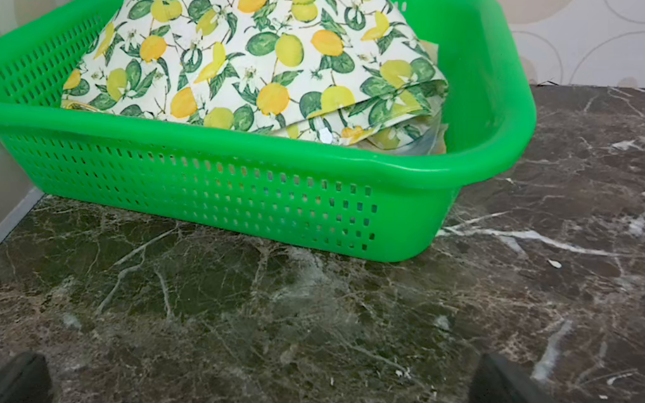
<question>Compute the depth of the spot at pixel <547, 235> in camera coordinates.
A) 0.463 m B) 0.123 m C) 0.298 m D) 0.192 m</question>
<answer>C)</answer>
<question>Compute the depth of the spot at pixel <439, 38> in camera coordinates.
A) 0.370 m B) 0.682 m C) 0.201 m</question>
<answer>A)</answer>
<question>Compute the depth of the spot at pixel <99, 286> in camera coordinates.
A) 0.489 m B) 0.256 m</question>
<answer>B)</answer>
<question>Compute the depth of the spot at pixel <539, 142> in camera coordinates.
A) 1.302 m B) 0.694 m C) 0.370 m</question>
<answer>C)</answer>
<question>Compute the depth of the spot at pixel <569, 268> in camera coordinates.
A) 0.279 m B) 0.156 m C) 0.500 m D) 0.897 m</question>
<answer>A)</answer>
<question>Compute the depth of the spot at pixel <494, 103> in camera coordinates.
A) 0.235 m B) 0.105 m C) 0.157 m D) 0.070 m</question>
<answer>A)</answer>
